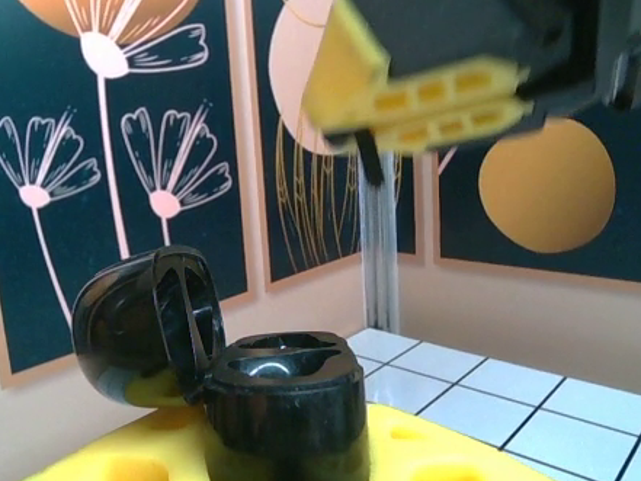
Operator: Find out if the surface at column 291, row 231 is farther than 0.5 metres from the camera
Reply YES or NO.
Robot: YES
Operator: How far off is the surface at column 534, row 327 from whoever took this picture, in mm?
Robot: approx. 820 millimetres
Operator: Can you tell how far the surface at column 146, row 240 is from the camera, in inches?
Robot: approx. 24.7 inches
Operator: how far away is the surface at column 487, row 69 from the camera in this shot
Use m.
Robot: approx. 0.156 metres
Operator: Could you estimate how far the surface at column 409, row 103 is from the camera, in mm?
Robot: approx. 171 millimetres
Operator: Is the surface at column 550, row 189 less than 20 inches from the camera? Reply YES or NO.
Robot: NO
